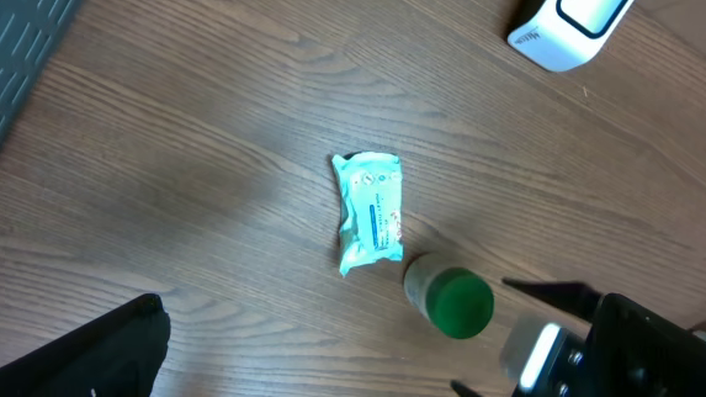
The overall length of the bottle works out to 10.0 cm.
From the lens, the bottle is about 38.5 cm away.
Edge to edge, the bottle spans 6.1 cm.
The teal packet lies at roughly 42.2 cm from the camera.
